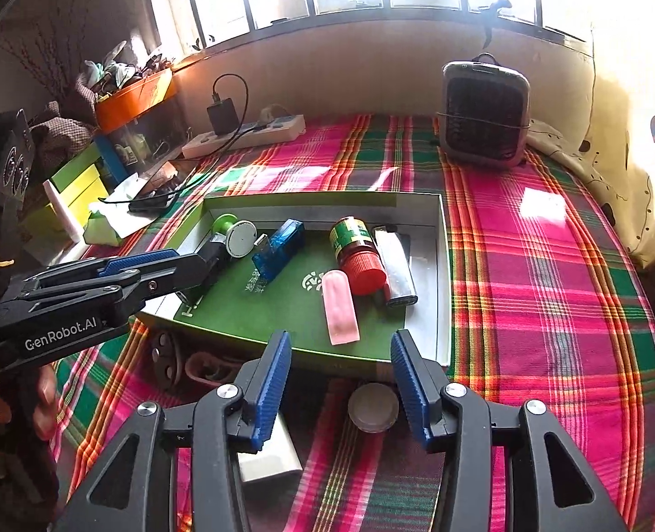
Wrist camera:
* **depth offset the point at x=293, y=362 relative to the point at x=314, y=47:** -0.253 m.
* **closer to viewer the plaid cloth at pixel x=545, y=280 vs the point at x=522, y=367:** The point at x=522, y=367.
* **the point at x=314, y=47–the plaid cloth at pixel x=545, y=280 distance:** 0.533 m.
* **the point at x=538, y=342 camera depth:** 0.150 m.
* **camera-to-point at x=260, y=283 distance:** 0.229 m.
